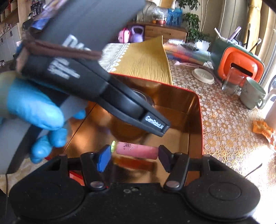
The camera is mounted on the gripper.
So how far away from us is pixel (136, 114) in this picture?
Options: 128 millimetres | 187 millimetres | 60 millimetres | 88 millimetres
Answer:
88 millimetres
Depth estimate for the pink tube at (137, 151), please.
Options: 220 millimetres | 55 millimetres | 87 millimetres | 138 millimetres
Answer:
138 millimetres
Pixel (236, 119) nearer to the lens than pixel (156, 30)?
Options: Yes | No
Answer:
Yes
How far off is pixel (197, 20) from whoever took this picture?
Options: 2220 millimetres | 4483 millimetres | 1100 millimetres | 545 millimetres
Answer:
1100 millimetres
